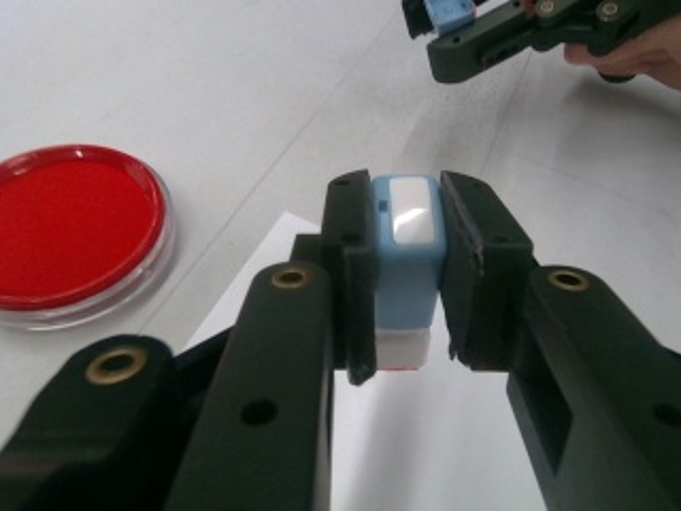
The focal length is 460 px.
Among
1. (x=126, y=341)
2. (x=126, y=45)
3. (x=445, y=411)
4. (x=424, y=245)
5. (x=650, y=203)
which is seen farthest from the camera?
(x=126, y=45)

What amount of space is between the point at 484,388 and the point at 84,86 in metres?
0.240

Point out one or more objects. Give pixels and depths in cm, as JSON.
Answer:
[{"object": "blue stamp", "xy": [407, 260], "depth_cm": 9.4}]

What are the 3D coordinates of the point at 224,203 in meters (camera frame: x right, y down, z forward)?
(-0.051, -0.023, 0.208)

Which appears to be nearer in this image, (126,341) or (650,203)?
(126,341)

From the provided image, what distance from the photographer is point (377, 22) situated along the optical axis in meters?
0.300

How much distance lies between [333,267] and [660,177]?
24.1 cm

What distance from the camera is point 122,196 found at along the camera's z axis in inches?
7.47

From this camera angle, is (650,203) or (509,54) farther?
(650,203)

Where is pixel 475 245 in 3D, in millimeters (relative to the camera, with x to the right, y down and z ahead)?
(24, -2, 79)

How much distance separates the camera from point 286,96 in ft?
0.825

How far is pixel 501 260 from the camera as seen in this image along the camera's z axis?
0.077 metres

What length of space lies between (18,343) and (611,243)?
248 millimetres

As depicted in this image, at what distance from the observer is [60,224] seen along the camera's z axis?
0.181 m

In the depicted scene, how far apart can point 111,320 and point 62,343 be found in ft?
0.055

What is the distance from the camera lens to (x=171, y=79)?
25.2 cm

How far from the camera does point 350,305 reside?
8.2 cm

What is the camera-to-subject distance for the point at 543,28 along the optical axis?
0.176 m
